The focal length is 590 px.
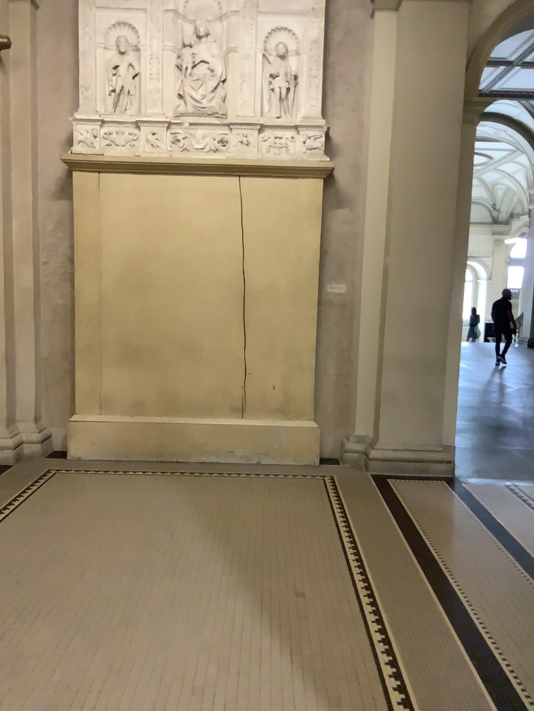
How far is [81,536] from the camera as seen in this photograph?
3633 mm

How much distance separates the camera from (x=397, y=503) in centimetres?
435

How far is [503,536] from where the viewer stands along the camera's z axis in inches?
149

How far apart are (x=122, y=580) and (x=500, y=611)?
6.34 ft

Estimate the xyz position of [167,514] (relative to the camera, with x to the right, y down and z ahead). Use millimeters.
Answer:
(-675, 1134, 4023)

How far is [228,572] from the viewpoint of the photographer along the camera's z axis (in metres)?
3.25

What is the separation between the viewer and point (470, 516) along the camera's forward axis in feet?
13.5

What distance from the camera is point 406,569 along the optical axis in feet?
10.9

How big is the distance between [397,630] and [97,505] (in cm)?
228

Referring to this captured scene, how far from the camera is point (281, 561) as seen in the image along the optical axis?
340 cm

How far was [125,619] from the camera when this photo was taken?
2.77 meters

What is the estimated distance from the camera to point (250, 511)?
4125 mm

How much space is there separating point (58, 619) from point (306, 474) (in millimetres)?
2549

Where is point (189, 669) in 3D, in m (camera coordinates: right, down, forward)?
(-0.32, 1.33, 2.44)

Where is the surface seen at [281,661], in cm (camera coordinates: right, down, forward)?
(6, 133, 250)
